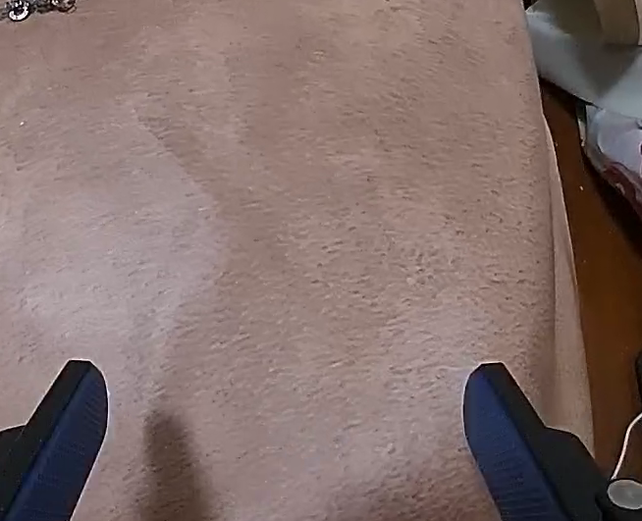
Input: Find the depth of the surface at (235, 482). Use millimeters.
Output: 143
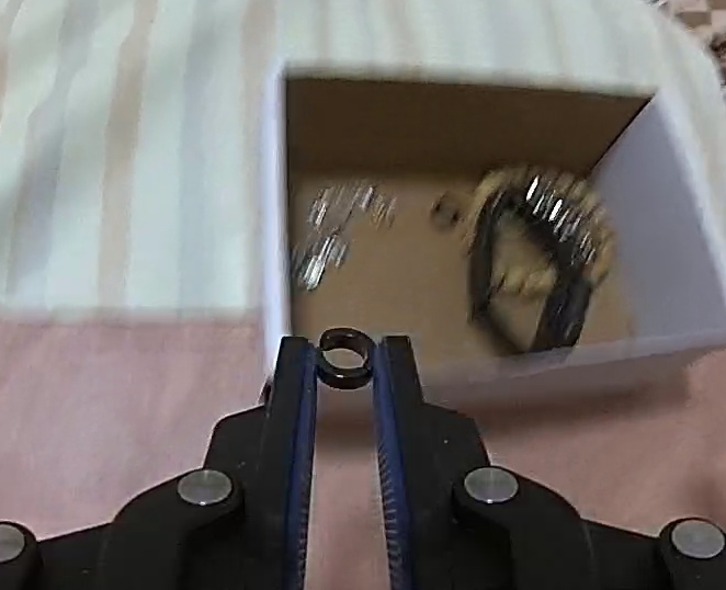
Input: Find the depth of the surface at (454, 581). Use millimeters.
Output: 74
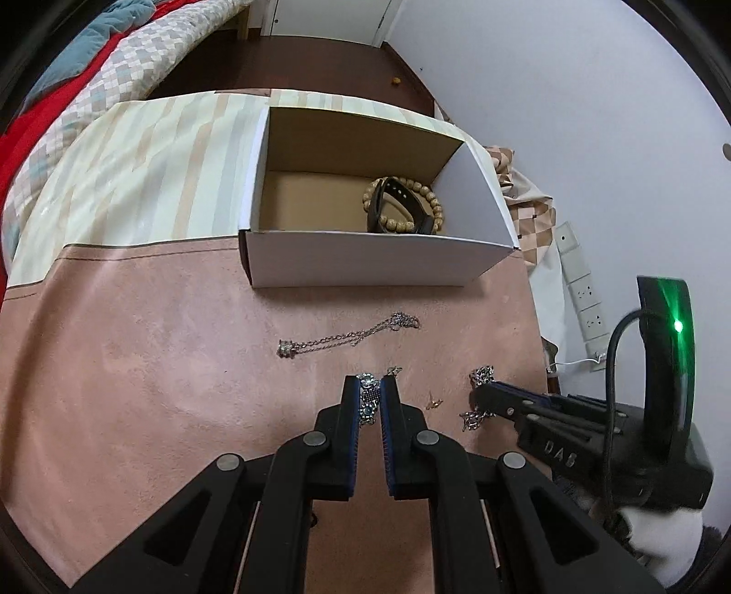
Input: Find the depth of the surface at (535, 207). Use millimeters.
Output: 645
